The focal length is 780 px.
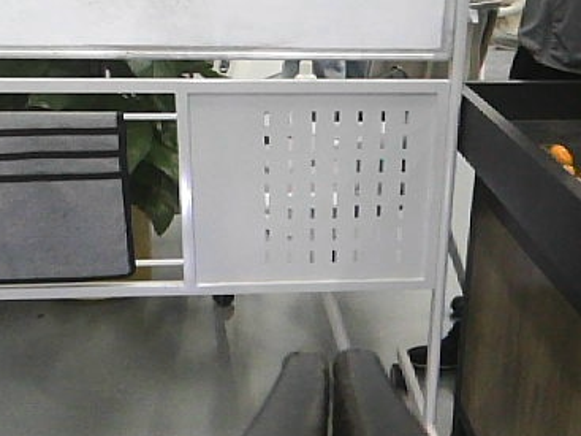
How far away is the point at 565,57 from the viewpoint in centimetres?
144.5

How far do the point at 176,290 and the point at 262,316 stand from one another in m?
0.74

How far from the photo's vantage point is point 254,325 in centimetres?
204.9

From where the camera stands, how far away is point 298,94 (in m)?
1.27

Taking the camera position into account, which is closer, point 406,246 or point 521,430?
point 521,430

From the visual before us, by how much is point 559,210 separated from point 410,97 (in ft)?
1.39

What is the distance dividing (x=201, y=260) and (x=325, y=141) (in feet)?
0.98

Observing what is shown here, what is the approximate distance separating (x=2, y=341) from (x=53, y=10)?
3.441ft

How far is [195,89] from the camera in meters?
1.25

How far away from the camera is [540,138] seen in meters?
1.29

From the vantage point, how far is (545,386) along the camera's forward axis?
1.08 m

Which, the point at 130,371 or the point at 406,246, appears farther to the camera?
the point at 130,371

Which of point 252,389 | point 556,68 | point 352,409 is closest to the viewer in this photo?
point 352,409

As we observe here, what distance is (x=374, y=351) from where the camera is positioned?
6.351 ft

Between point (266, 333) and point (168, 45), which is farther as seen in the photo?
point (266, 333)

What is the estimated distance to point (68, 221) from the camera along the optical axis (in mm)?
1316

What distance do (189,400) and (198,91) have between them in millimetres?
783

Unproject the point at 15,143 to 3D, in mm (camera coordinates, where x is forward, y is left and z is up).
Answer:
(1265, 432, 117)

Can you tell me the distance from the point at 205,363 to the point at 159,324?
0.23m

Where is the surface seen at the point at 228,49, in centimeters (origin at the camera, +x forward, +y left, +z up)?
(124.0, 9.7, 26.4)

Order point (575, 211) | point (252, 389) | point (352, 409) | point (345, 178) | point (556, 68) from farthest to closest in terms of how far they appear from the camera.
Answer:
point (252, 389) → point (556, 68) → point (345, 178) → point (575, 211) → point (352, 409)

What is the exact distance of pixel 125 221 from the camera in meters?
1.33

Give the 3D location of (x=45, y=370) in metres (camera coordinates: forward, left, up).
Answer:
(1.862, 0.567, -0.353)
